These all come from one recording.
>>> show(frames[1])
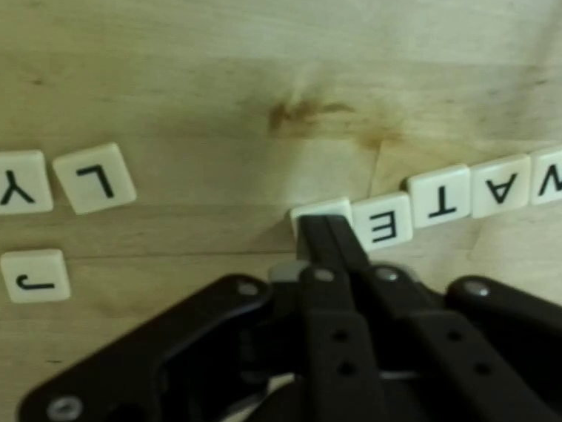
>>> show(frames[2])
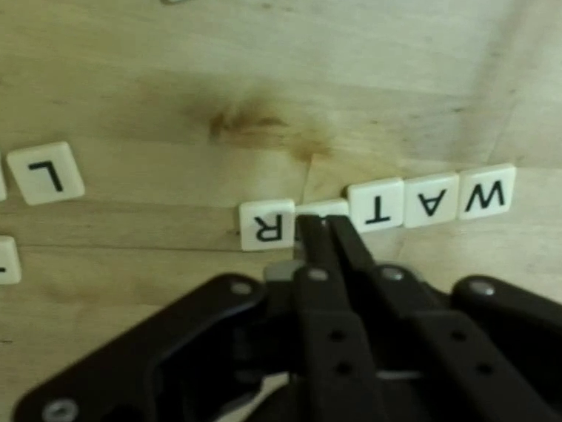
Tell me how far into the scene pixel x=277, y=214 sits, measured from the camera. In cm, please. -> 18.8
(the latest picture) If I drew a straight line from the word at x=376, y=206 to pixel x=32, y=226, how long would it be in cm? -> 11.7
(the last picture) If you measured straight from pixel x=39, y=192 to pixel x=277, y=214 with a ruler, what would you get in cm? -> 7.8
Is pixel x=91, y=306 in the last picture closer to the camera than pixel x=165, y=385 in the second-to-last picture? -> No
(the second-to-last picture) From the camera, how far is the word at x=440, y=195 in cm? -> 17.6
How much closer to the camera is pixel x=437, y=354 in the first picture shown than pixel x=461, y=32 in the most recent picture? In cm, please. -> 6.7
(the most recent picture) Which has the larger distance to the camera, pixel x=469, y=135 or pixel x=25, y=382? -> pixel x=25, y=382
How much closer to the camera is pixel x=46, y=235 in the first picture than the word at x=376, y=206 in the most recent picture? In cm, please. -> 2.8
